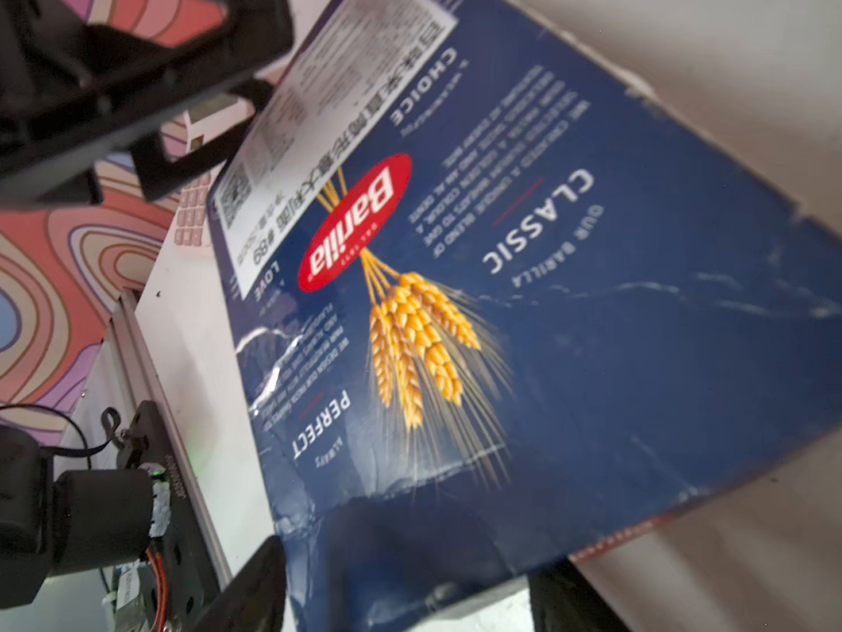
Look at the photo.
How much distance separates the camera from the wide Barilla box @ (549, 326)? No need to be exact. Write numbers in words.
eight centimetres
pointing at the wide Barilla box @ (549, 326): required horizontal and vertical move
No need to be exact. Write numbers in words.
three centimetres right, five centimetres up
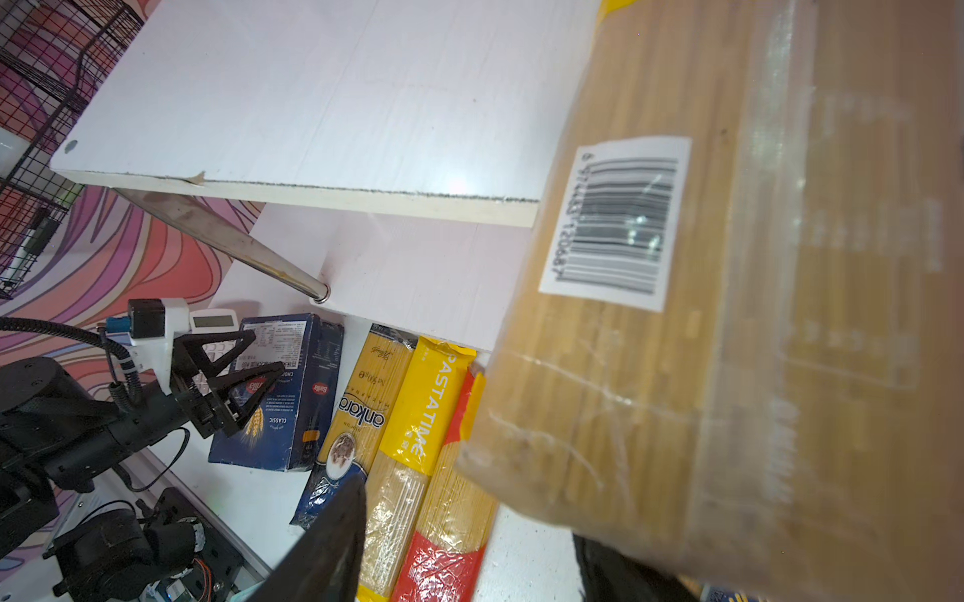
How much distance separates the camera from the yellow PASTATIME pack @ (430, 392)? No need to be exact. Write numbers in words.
forty-five centimetres
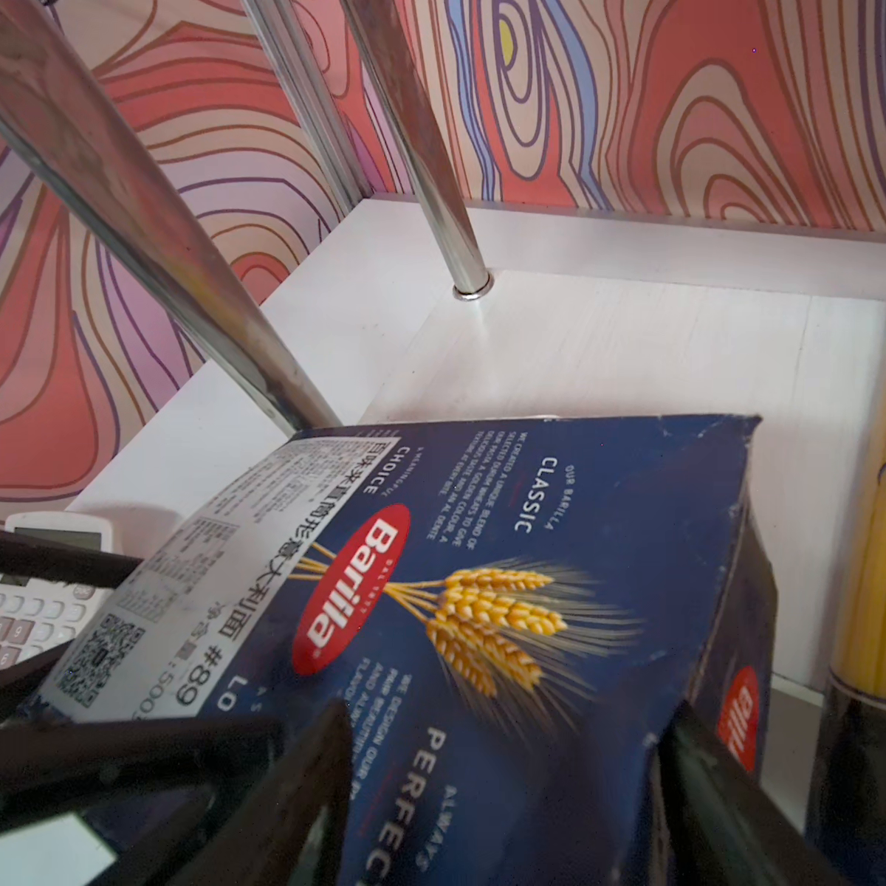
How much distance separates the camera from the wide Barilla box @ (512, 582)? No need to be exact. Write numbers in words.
thirteen centimetres
